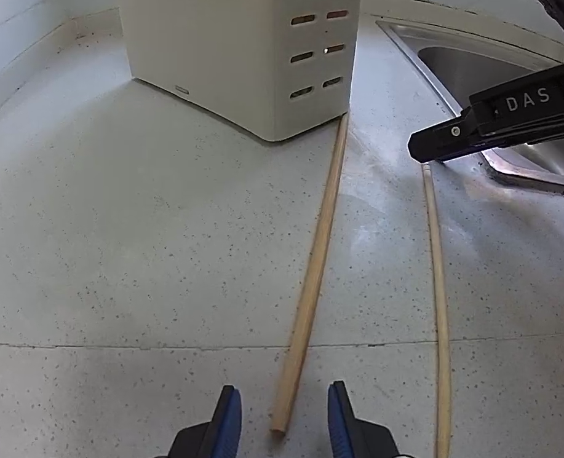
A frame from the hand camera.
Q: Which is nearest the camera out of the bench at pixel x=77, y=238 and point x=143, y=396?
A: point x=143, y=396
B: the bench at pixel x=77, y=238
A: A
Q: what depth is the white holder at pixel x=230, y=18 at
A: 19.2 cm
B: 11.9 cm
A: A
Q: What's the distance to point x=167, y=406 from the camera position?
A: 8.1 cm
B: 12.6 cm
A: B
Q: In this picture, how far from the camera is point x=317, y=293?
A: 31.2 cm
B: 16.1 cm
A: B
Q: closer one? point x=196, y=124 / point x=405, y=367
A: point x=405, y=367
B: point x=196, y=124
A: A
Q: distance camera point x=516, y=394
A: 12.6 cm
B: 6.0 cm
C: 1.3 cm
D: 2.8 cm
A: A
